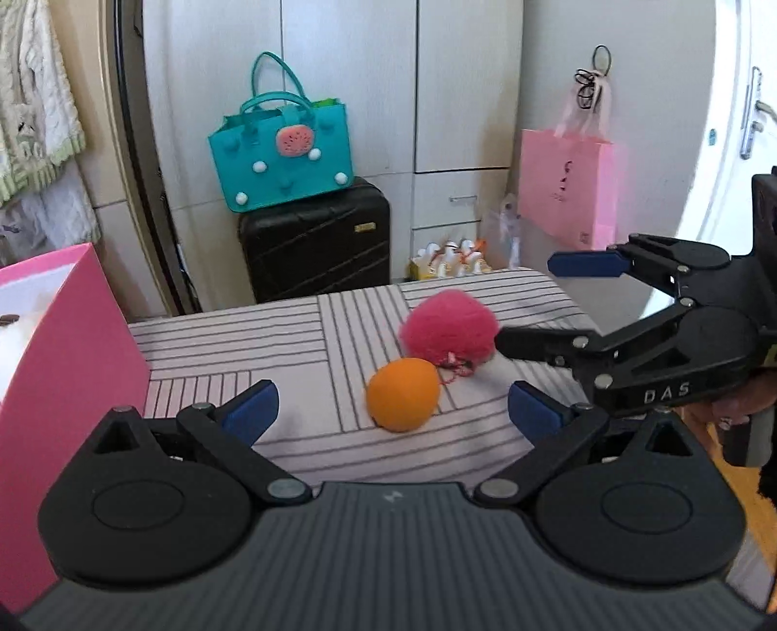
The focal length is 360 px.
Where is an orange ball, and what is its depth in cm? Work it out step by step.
Location: (403, 393)
Opposite edges: (366, 401), (440, 389)
Apparent size = sqrt((440 - 366)**2 + (401 - 389)**2) = 75 px
True size ~ 4.2 cm
Depth = focal length * true size / apparent size = 360 * 4.2 / 75 = 20.2 cm
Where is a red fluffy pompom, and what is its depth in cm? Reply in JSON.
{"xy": [451, 331], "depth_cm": 23.1}
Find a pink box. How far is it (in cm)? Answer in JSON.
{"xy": [82, 364], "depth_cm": 13.4}
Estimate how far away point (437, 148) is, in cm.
100.3
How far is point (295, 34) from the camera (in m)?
0.691
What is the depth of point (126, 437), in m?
0.070
